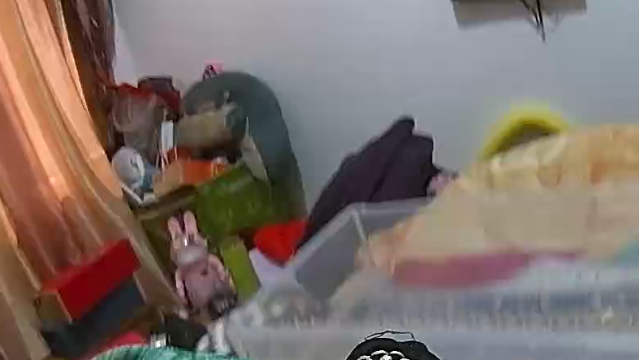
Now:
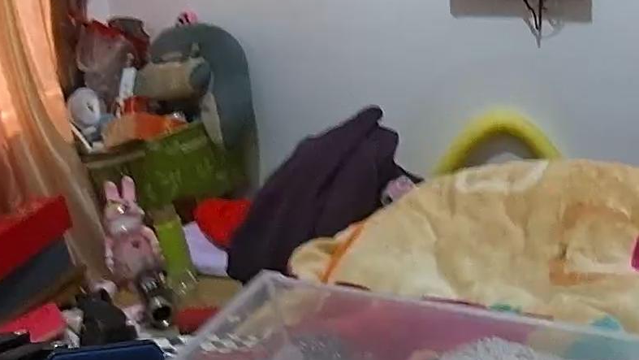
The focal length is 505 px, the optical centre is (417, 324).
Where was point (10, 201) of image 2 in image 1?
[69, 257]
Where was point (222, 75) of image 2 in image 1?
[256, 118]
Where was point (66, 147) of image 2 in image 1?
[117, 202]
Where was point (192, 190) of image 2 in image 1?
[247, 224]
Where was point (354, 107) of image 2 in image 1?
[387, 122]
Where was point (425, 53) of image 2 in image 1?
[442, 66]
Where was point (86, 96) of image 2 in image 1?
[128, 154]
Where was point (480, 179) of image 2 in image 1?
[512, 159]
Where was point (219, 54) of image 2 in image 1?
[250, 98]
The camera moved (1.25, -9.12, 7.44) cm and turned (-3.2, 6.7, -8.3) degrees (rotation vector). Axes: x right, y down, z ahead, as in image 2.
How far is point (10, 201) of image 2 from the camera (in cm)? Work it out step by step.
Same point in image 1: (69, 257)
Lens distortion: too large to triangulate
Estimated depth ~ 127.5 cm
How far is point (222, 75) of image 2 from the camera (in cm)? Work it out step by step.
Same point in image 1: (256, 118)
Lens distortion: too large to triangulate
Estimated depth ~ 147.4 cm
